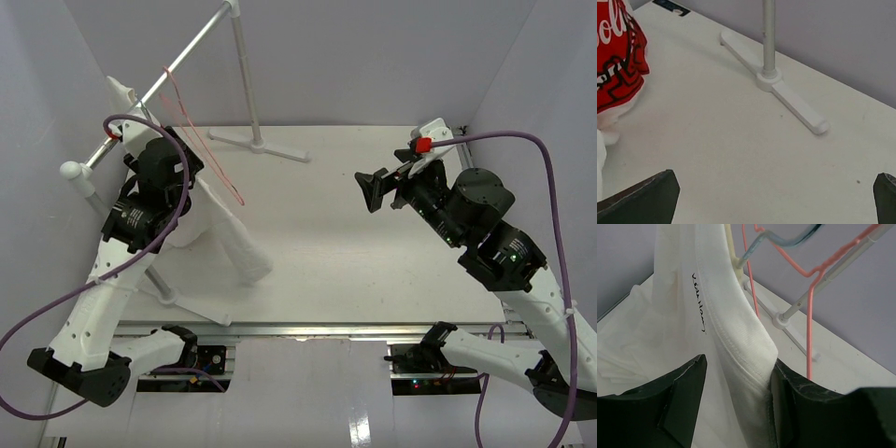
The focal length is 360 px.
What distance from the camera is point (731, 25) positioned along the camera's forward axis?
939mm

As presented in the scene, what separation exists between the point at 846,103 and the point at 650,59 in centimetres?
45.5

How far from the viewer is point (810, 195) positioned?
0.61 m

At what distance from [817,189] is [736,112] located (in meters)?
0.23

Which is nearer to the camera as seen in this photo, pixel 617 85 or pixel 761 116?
pixel 617 85

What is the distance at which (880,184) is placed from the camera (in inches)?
5.38

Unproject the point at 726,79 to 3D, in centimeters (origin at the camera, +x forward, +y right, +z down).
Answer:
(81.1, -4.2, -7.1)

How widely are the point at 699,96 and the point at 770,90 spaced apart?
15.1 cm

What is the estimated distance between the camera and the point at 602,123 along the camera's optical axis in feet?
2.25

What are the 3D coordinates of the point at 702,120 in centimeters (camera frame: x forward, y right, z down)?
(73.2, -8.6, 1.7)

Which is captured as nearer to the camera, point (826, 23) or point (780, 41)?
point (826, 23)

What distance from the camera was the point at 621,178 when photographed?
64.3 centimetres

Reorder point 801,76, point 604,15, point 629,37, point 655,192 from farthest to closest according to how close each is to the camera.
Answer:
point 801,76
point 629,37
point 604,15
point 655,192

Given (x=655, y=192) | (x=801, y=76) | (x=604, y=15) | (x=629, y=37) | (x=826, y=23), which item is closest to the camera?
(x=655, y=192)

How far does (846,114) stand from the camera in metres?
0.74

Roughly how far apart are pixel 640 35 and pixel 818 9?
1.147 ft

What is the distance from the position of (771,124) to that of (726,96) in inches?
4.74

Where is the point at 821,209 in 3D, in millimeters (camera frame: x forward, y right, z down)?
(593, 128, 169)

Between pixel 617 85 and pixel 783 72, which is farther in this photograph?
pixel 783 72

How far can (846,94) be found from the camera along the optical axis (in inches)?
30.63

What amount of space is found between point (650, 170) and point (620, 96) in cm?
14.0

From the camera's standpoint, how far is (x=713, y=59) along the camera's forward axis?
2.808ft

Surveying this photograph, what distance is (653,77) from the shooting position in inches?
32.09
